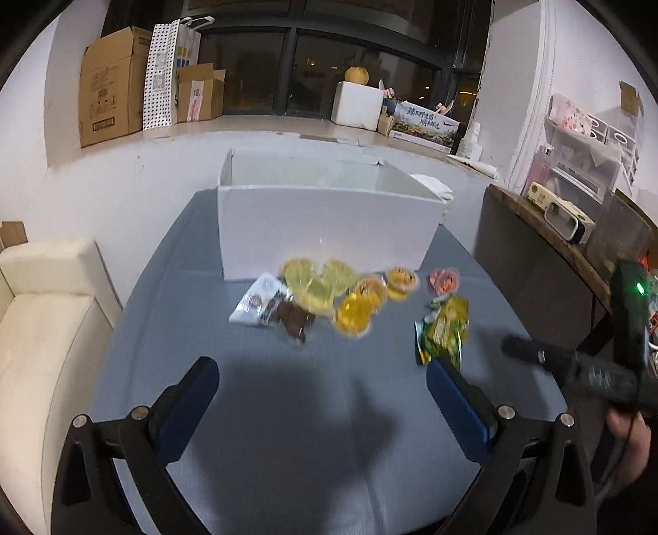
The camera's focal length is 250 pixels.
Query: In this picture, how far from the camera is the pink-red cup @ column 444, row 281?
Options: 54 millimeters | 98 millimeters | 180 millimeters | 330 millimeters
Result: 330 millimeters
Query: In this picture, how far from the camera is the green packet @ column 443, row 336?
Options: 152 millimeters | 244 millimeters
Result: 244 millimeters
Query: In this picture, how far from the camera is the blue-grey table @ column 321, row 432?
Options: 183 millimeters | 124 millimeters | 269 millimeters
Result: 183 millimeters
Query: In this picture, how far from the camera is pixel column 253, row 107?
Options: 1795 millimeters | 851 millimeters
Result: 851 millimeters
Query: In this picture, how far from the camera is the orange-lidded cup @ column 402, row 281?
Options: 151 millimeters | 75 millimeters | 615 millimeters | 305 millimeters
Result: 305 millimeters
